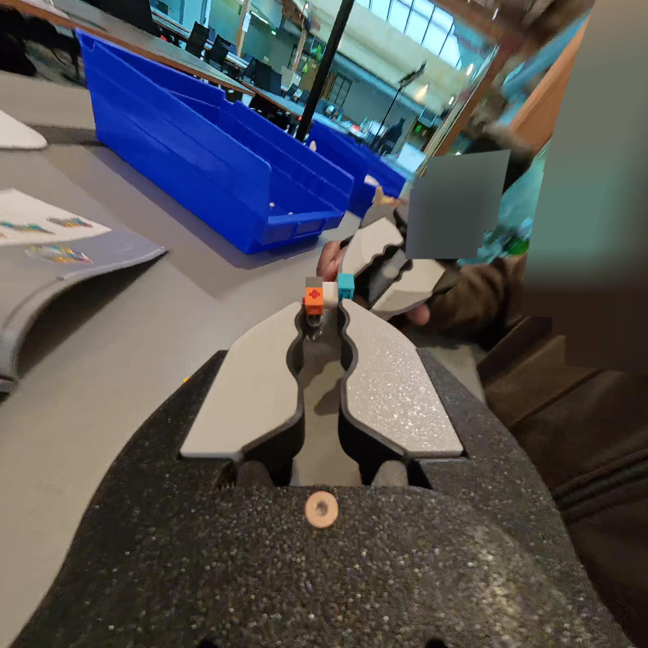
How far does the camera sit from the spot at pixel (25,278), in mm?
137 mm.
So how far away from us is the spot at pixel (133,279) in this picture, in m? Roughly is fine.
0.22 m.
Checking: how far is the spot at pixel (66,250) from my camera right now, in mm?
180 mm.
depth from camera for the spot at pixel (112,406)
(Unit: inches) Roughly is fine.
6 in.
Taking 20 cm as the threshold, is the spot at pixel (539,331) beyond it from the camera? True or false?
True.
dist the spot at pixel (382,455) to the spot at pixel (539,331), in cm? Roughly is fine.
32 cm.
